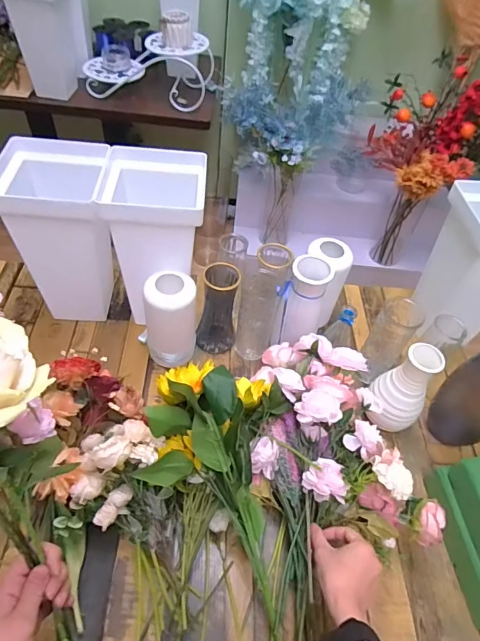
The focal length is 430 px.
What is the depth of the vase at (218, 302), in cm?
85.1
